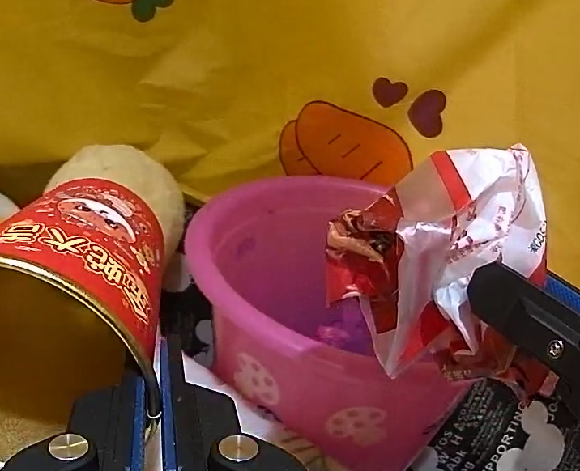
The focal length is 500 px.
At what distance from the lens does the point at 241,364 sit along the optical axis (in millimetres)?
283

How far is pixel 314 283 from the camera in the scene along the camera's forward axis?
44.9 cm

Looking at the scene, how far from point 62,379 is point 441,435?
0.41 metres

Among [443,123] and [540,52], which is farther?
[443,123]

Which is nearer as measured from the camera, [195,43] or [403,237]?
[403,237]

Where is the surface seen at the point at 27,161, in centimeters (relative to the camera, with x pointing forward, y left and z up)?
(44.1, 25.9, 7.6)

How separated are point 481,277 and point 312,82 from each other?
1.344 ft

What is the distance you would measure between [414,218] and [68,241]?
95 millimetres

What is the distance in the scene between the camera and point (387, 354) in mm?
157

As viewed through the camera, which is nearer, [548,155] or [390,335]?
[390,335]

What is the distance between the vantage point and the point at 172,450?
0.08 metres

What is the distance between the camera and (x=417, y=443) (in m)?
0.29

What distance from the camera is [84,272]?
0.324 feet

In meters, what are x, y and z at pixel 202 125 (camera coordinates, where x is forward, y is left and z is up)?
(0.609, 0.108, 0.139)

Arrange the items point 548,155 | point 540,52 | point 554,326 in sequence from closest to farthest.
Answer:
point 554,326, point 540,52, point 548,155

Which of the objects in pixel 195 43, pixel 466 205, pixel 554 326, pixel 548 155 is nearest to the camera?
pixel 554 326

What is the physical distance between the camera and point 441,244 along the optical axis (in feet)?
0.45

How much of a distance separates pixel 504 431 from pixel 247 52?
0.50m

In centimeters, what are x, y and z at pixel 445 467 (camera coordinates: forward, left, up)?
(44.1, -16.9, -22.5)

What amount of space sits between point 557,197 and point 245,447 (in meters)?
0.46

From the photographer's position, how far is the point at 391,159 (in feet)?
1.76

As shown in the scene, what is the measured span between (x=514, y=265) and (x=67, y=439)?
0.13 metres

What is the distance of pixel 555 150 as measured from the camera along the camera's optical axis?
426mm
